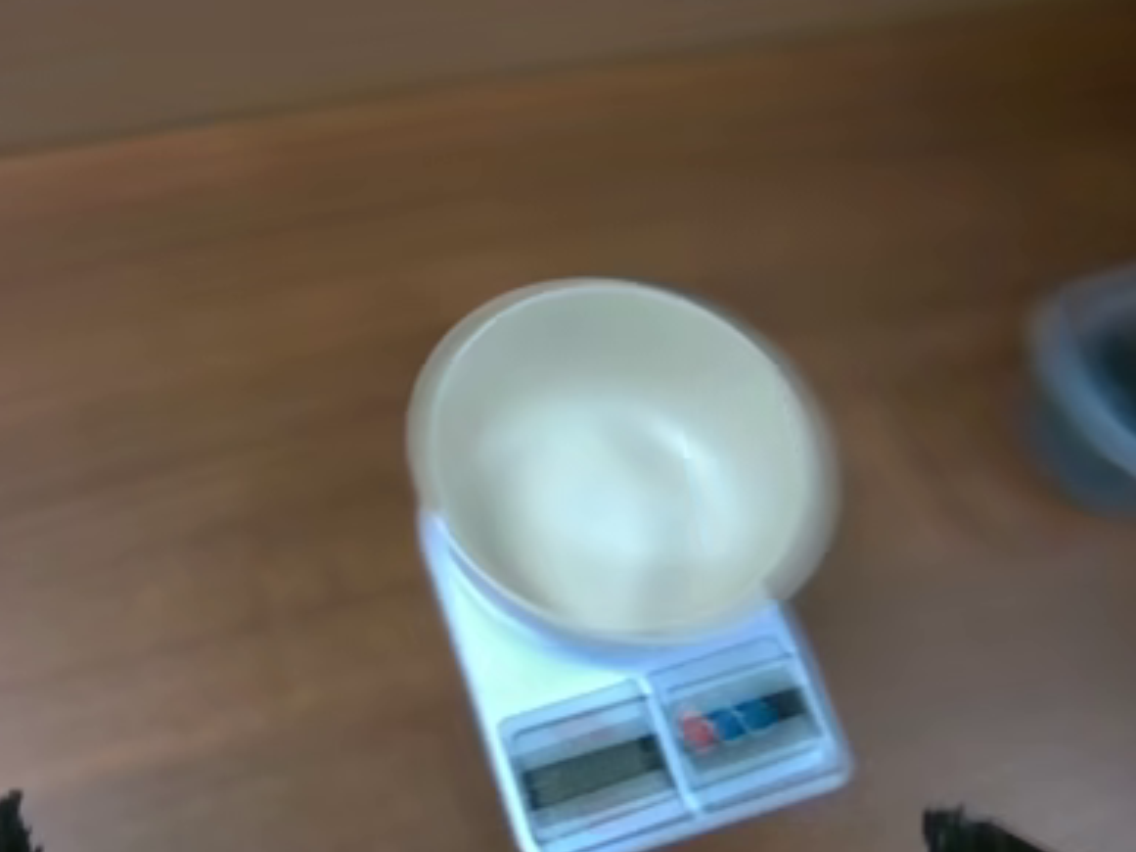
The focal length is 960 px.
Input: Would you say the white bowl at (623,453) is narrower than 5.1 in?
1) Yes
2) No
Output: 2
Input: quick one: in the image, would the white bowl at (623,453) go down or up to get to the white scale at (656,741)?
1) up
2) down
Output: 2
